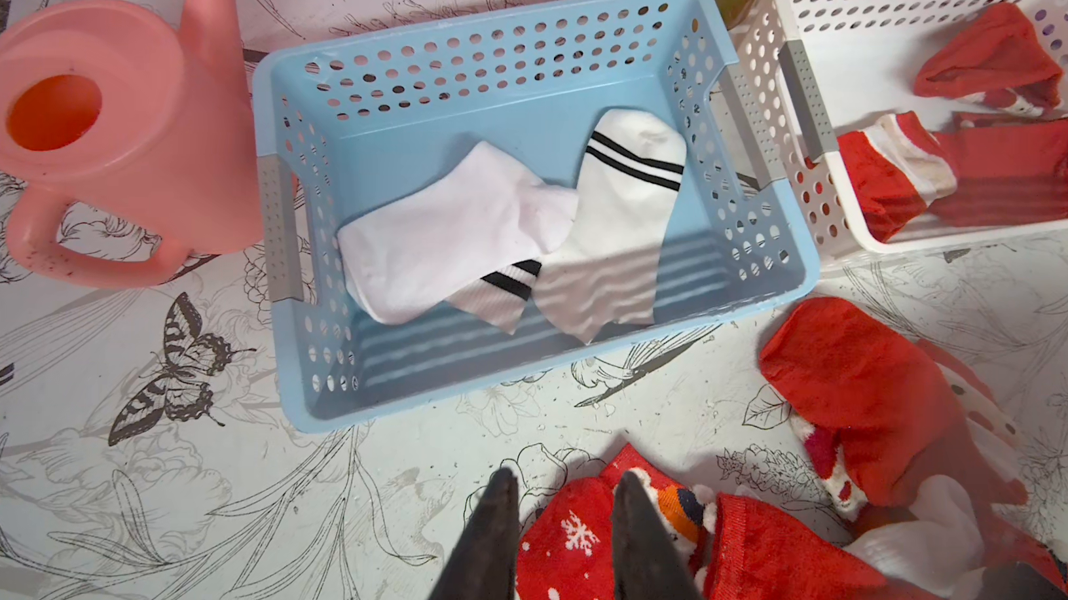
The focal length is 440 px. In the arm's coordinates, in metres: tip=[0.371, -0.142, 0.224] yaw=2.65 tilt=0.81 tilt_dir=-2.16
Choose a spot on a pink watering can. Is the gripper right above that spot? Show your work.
Pink watering can: pixel (97, 148)
Going straight down, the gripper lands at: (537, 438)
Error right in the image ≈ -0.209 m
Error up in the image ≈ 0.124 m
Image right, in the arm's axes = (cos(yaw), sin(yaw)) = (cos(2.65), sin(2.65)) = (-0.882, 0.472)
Image up, in the arm's axes = (-sin(yaw), cos(yaw)) = (-0.472, -0.882)
Move = error right * image right + error up * image up = -0.209 * (-0.882, 0.472) + 0.124 * (-0.472, -0.882) = (0.126, -0.208) m
Target = tip + move = (0.371, -0.142) + (0.126, -0.208) = (0.497, -0.350) m
Distance to move = sqrt(0.126^2 + (-0.208)^2) = 0.243 m
Lined up (within 0.02 m)? 0.243 >= 0.02, so no
